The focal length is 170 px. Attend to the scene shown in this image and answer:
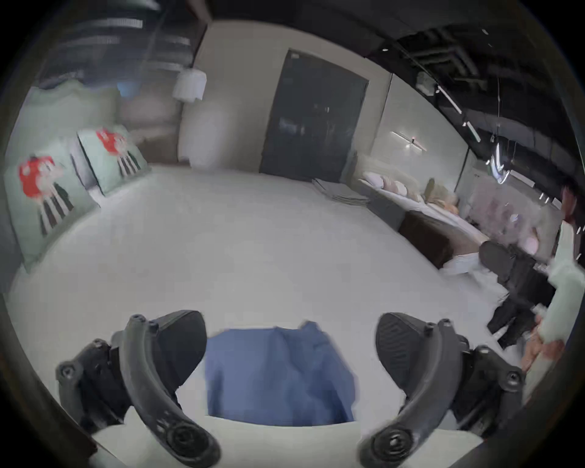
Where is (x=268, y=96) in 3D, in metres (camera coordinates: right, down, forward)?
(-0.359, -2.030, 2.027)

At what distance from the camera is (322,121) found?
2374 mm

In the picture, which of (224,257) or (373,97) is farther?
(373,97)

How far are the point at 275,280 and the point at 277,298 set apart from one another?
5.0 centimetres

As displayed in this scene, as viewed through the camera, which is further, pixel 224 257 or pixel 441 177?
pixel 441 177

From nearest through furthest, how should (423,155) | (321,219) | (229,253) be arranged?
(229,253), (321,219), (423,155)

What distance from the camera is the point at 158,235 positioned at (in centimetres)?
37.5

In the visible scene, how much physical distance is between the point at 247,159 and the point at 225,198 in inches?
83.05

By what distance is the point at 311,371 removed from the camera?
0.637 ft

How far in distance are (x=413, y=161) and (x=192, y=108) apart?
4242 millimetres

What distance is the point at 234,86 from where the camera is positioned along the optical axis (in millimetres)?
1828

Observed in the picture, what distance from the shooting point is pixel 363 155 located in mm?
2613

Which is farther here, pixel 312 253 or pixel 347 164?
pixel 347 164

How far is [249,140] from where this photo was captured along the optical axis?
91.55 inches

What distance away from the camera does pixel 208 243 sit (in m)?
0.410

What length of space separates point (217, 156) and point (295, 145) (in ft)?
4.028

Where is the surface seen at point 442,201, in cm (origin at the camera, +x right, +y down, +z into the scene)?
(385.2, -82.3, 330.5)

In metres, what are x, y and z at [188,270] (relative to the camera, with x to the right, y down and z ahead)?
(-0.222, 0.077, 0.317)

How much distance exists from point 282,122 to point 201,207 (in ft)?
7.749

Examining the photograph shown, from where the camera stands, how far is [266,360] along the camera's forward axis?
19.6 cm

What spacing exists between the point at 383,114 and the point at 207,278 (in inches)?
140.07

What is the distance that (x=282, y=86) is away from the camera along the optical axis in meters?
1.975

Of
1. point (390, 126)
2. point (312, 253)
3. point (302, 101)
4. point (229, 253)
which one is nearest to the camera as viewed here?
point (229, 253)
